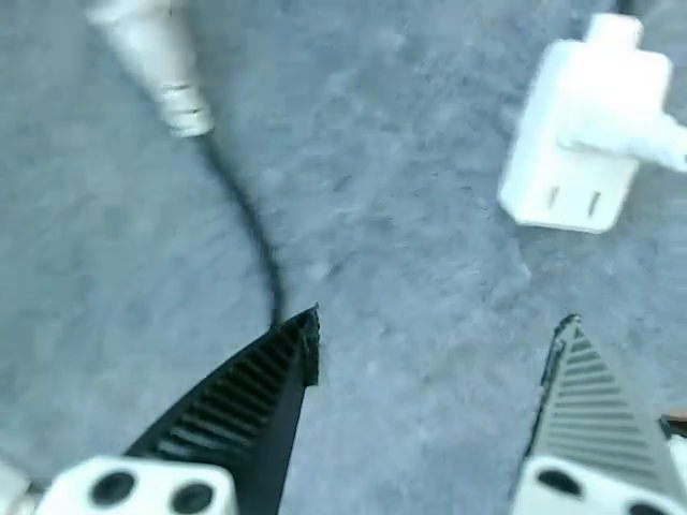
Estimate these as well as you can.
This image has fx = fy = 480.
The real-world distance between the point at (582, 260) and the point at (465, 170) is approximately 5.4 cm.
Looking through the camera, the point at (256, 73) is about 15.4 cm away.
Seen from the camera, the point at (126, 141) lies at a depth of 16.4 cm.
